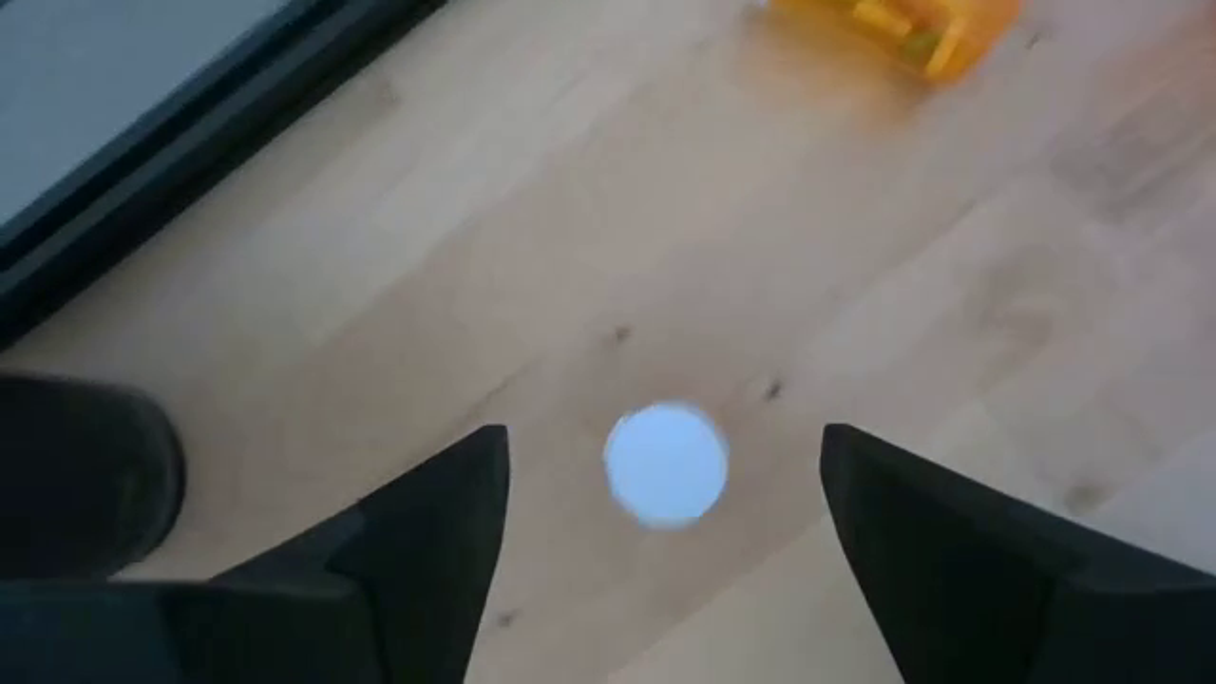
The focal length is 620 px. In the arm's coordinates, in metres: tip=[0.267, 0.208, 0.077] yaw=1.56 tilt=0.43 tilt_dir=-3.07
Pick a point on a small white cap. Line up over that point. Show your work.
Small white cap: pixel (664, 462)
Going straight down, the gripper lands at: (664, 444)
Gap right in the picture: about 0.000 m
Gap up in the picture: about -0.004 m
Picture right, in the arm's axes = (cos(yaw), sin(yaw)) = (cos(1.56), sin(1.56)) = (0.011, 1.000)
Picture up, in the arm's axes = (-sin(yaw), cos(yaw)) = (-1.000, 0.011)
Move = gap right * picture right + gap up * picture up = 0.000 * (0.011, 1.000) + (-0.004) * (-1.000, 0.011) = (0.004, 0.000) m
Target = tip + move = (0.267, 0.208) + (0.004, 0.000) = (0.271, 0.208) m
Distance to move = sqrt(0.004^2 + 0.000^2) = 0.004 m
Lined up before the move (within 0.02 m)? 0.004 < 0.02, so yes
